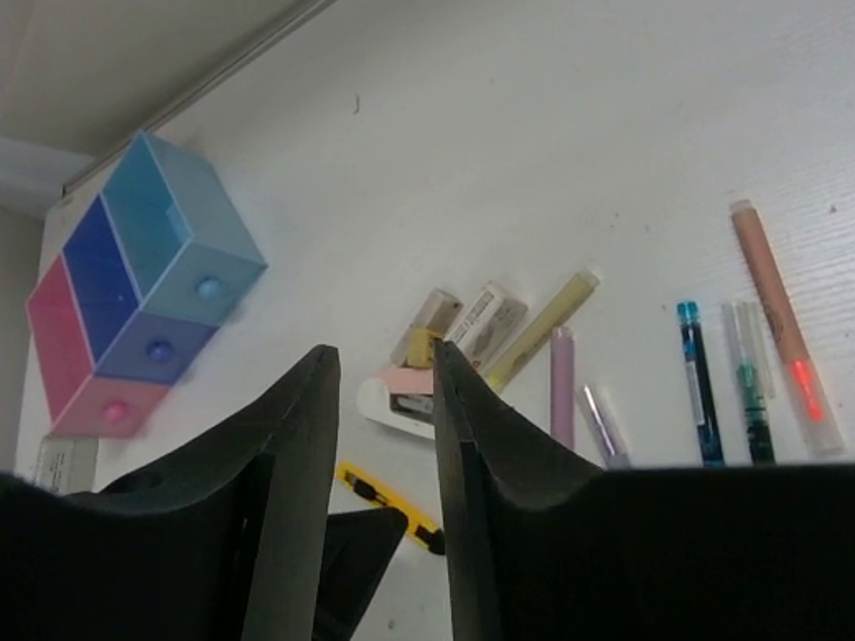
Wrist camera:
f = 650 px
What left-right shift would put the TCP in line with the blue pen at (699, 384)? The horizontal offset in the image from the tool tip to the blue pen at (699, 384) is 142 mm right.
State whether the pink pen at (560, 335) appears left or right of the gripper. The pink pen at (560, 335) lies to the gripper's right.
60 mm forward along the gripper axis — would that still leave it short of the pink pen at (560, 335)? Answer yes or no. Yes
